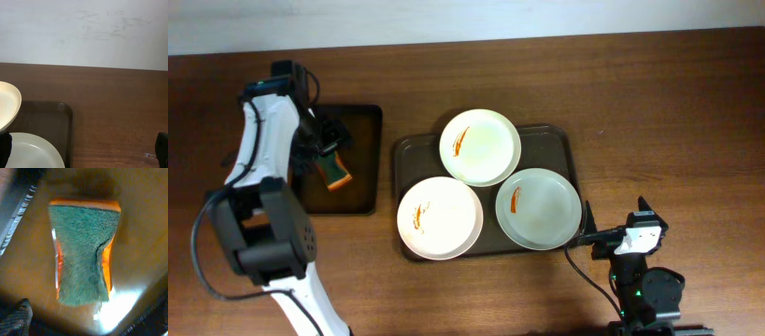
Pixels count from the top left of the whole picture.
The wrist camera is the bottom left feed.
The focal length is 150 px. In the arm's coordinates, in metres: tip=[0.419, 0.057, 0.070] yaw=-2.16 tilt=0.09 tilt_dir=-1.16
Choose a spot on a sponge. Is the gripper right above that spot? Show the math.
Sponge: at (84, 256)
Going straight down, the gripper lands at: (95, 268)
Error right in the picture ≈ -0.010 m
Error up in the picture ≈ 0.013 m
Picture right, in the arm's axes = (cos(yaw), sin(yaw)) = (cos(-2.16), sin(-2.16)) = (-0.556, -0.831)
Picture up, in the arm's axes = (-sin(yaw), cos(yaw)) = (0.831, -0.556)
Move = error right * picture right + error up * picture up = -0.010 * (-0.556, -0.831) + 0.013 * (0.831, -0.556) = (0.016, 0.001) m
New position = tip + move = (0.419, 0.057) + (0.016, 0.001) = (0.435, 0.058) m
Distance to move = sqrt(0.016^2 + 0.001^2) = 0.016 m
Lined up (within 0.02 m)? 0.016 < 0.02, so yes
